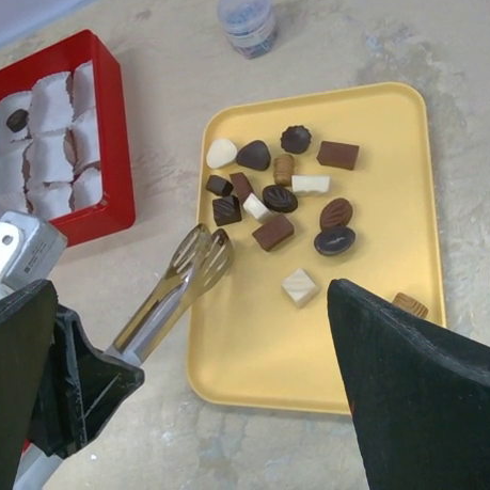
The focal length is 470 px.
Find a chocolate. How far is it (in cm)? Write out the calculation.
Location: (279, 199)
Edges: (266, 187), (291, 212)
Span in the image = √((291 - 266)² + (212 - 187)²) = 35 px
Actual span ≈ 3.4 cm
Distance = focal length · actual span / span in the image = 470 · 3.4 / 35 = 45.7 cm
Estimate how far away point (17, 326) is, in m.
0.12
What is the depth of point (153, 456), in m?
0.43
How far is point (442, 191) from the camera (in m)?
0.41
